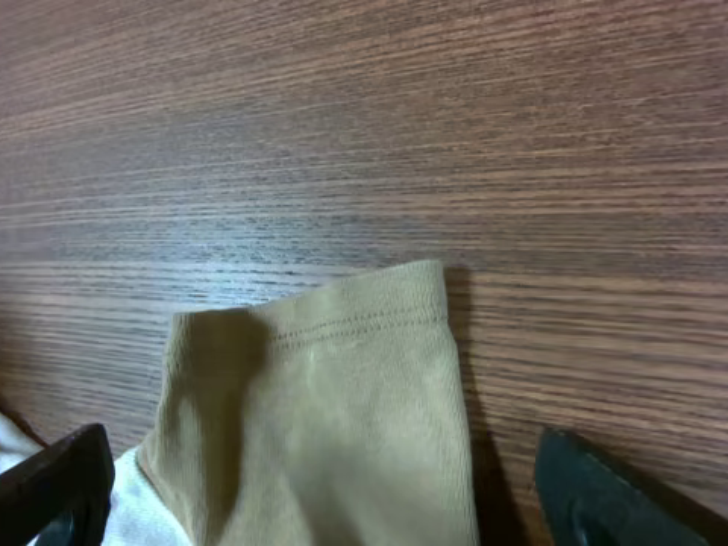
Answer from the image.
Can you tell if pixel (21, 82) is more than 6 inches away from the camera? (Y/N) Y.
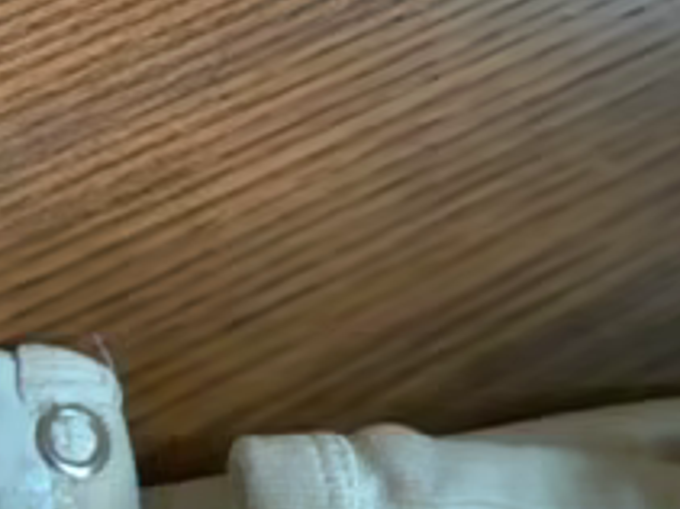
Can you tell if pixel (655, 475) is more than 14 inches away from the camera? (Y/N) N.
